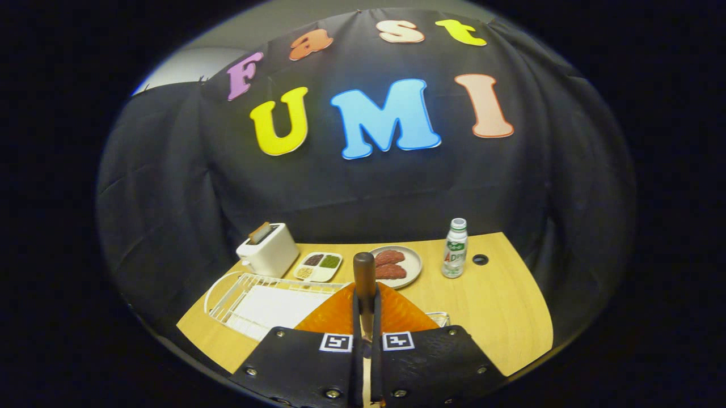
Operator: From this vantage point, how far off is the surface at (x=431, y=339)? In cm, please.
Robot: 6.1 cm from the camera.
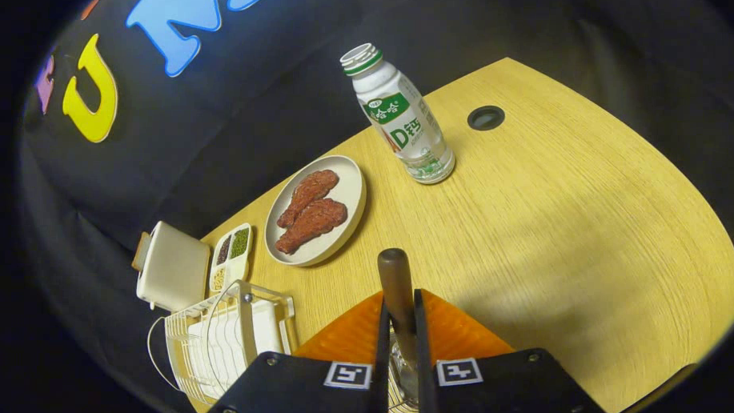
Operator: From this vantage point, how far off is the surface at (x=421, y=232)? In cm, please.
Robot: 28.9 cm from the camera.
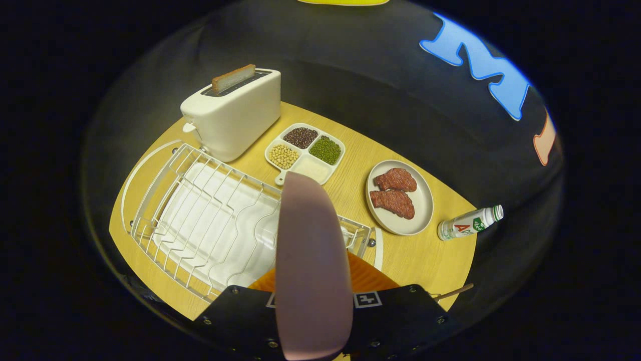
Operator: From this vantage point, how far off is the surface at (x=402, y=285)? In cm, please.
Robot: 27.5 cm from the camera.
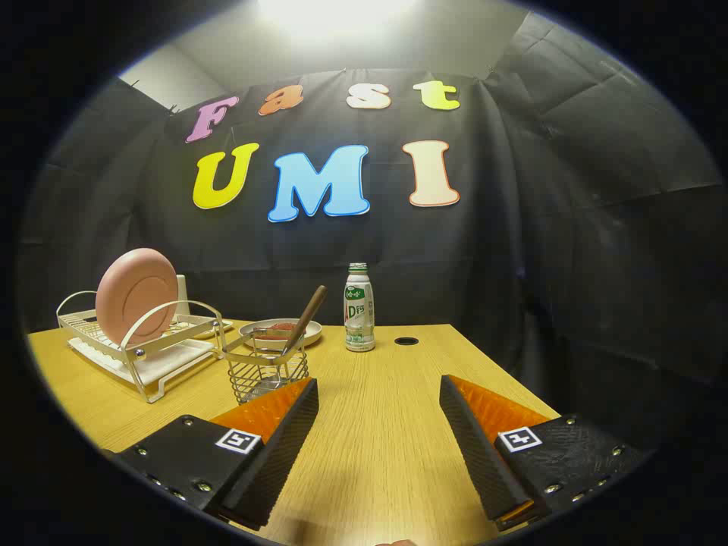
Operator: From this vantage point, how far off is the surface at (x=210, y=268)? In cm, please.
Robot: 78.9 cm from the camera.
